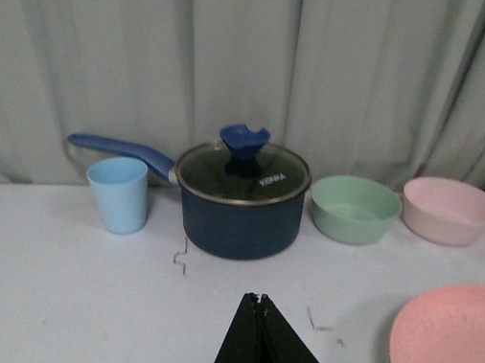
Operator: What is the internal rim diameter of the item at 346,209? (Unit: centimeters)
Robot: 11
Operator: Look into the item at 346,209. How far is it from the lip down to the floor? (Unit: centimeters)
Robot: 4
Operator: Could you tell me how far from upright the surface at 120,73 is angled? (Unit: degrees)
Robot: 5
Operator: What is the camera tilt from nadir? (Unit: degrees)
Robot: 61
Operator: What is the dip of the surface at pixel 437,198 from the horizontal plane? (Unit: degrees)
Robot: 56
